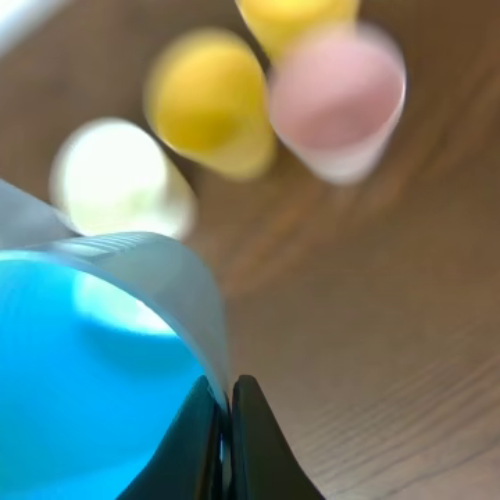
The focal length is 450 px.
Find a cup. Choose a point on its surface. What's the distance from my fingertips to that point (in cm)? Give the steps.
Where the fingertips would meet: at (220, 413), depth: about 9.5 cm
Cup: at (340, 74), depth: about 27.5 cm
Ahead = object depth - fingertip depth = 27.5 - 9.5 = 18.0 cm
Right of the fingertips: about 7.4 cm
Down from the fingertips: about -14.1 cm
Distance = sqrt(ahead^2 + right^2 + down^2) = sqrt(18.0^2 + 7.4^2 + (-14.1)^2) = 24.0 cm
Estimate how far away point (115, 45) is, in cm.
41.6
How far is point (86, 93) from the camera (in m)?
0.42
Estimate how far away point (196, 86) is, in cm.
30.1
